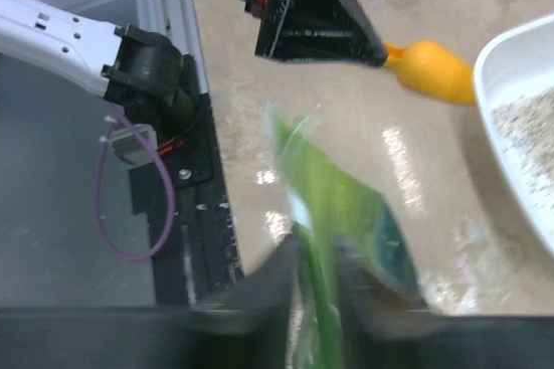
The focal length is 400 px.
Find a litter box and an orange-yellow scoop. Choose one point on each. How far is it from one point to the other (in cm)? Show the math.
Litter box: pixel (548, 50), depth: about 45.3 cm
Orange-yellow scoop: pixel (427, 68), depth: about 47.1 cm
Offset in the image plane: about 13.7 cm
Depth offset = 47.1 - 45.3 = 1.8 cm
Straight-line distance = sqrt(offset in the image plane^2 + depth offset^2) = sqrt(13.7^2 + 1.8^2) = 13.8 cm
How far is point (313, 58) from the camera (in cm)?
24.8
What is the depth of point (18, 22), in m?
0.347
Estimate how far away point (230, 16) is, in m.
0.589
